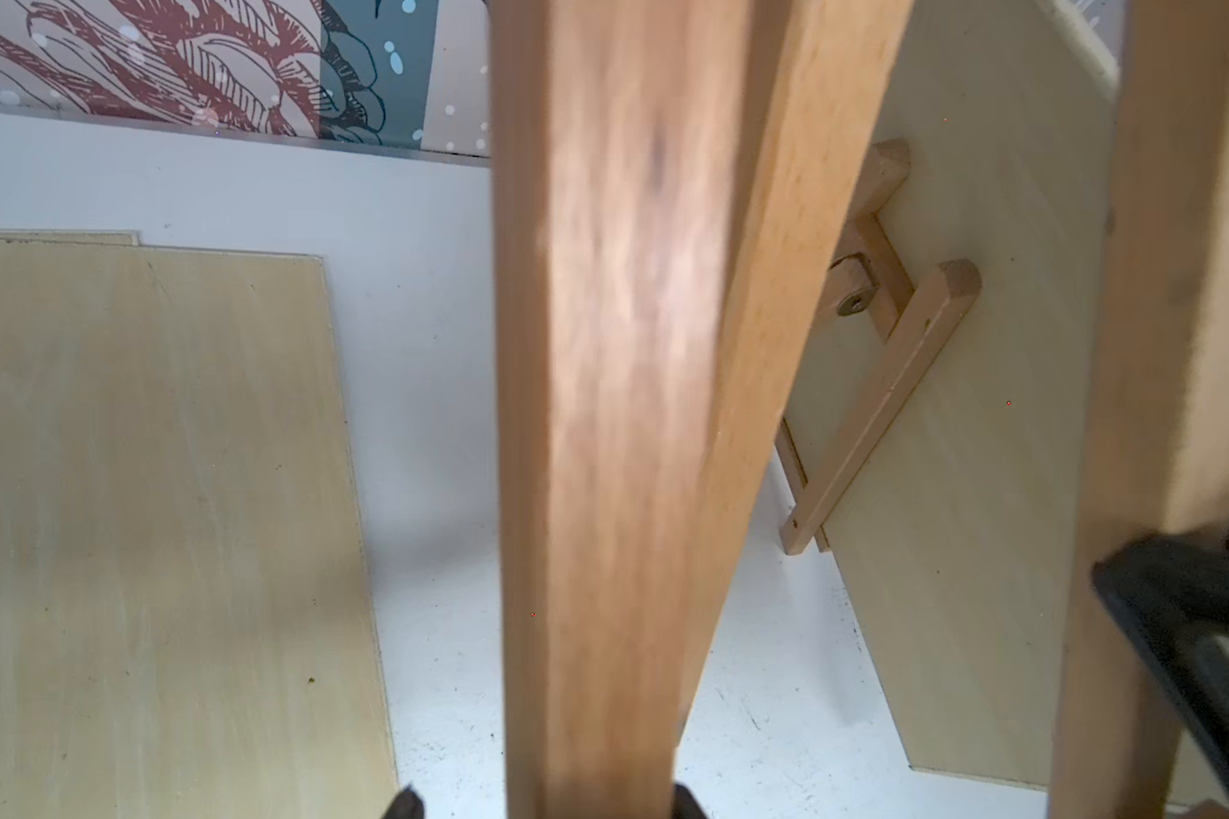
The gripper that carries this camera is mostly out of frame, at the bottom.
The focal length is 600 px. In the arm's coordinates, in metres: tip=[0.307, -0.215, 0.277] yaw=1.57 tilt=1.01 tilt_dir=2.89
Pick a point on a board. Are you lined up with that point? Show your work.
Board: pixel (43, 761)
Where the gripper would land if lowered vertically: (539, 813)
Gap right in the picture ≈ -0.139 m
Gap up in the picture ≈ 0.020 m
Picture right, in the arm's axes = (cos(yaw), sin(yaw)) = (cos(1.57), sin(1.57)) = (0.001, 1.000)
Picture up, in the arm's axes = (-sin(yaw), cos(yaw)) = (-1.000, 0.001)
Move = gap right × picture right + gap up × picture up = -0.139 × (0.001, 1.000) + 0.020 × (-1.000, 0.001) = (-0.020, -0.139) m
Target = tip + move = (0.307, -0.215) + (-0.020, -0.139) = (0.287, -0.354) m
Distance to move = √((-0.020)² + (-0.139)²) = 0.140 m
Lined up (within 0.02 m)? 0.140 ≥ 0.02, so no
